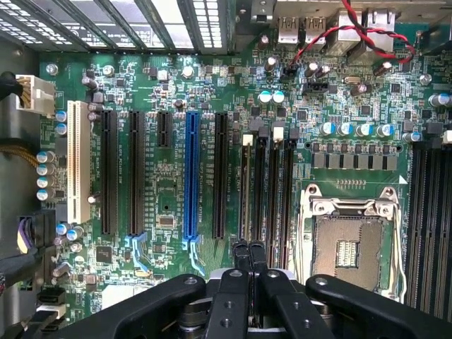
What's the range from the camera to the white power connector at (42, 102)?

19.1 cm.

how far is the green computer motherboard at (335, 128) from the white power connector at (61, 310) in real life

24.7 cm.

